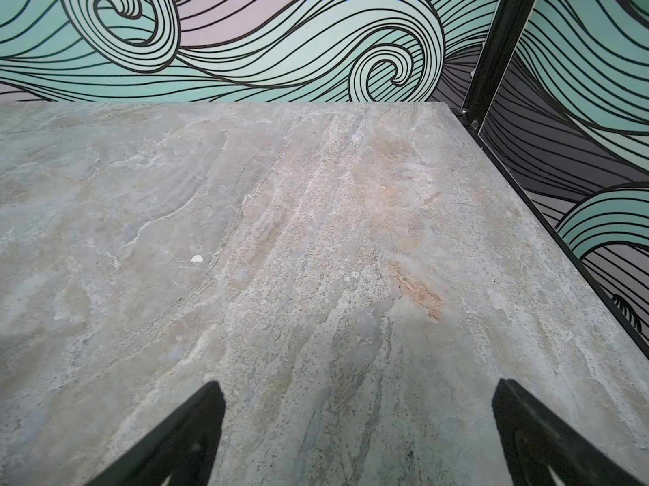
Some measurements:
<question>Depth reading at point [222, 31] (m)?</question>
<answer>approx. 0.360 meters</answer>
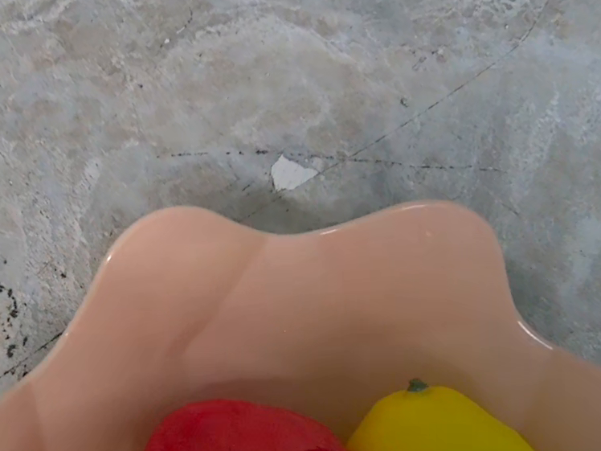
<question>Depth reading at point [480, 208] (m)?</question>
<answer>approx. 0.287 meters</answer>
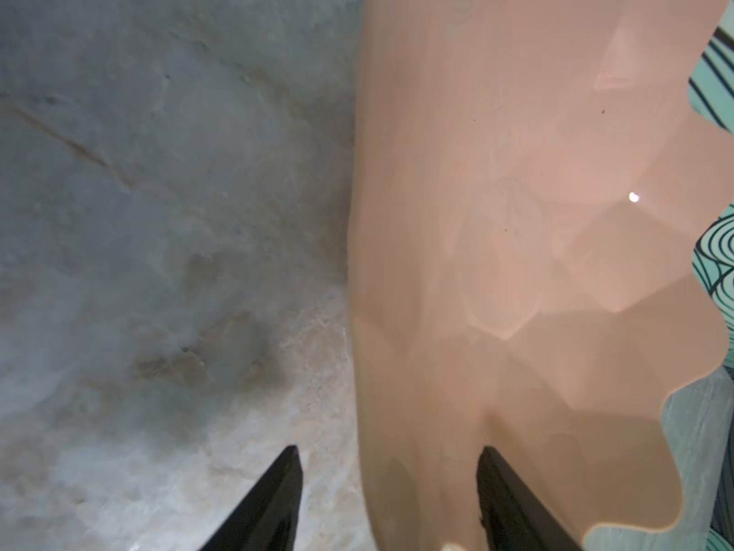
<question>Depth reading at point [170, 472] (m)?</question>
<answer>approx. 0.100 meters</answer>
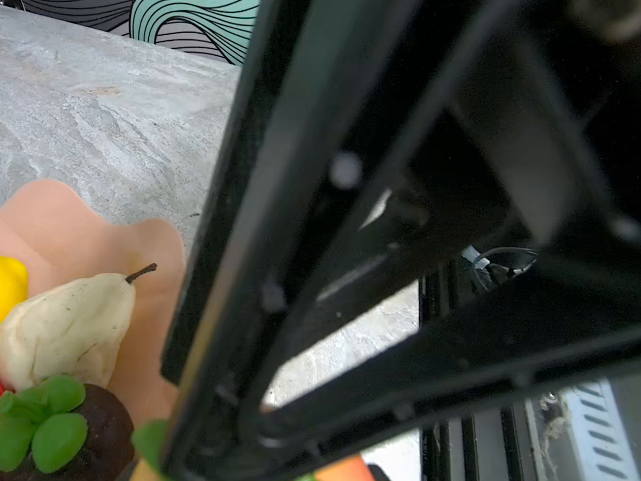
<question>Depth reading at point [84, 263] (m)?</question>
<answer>approx. 0.234 meters</answer>
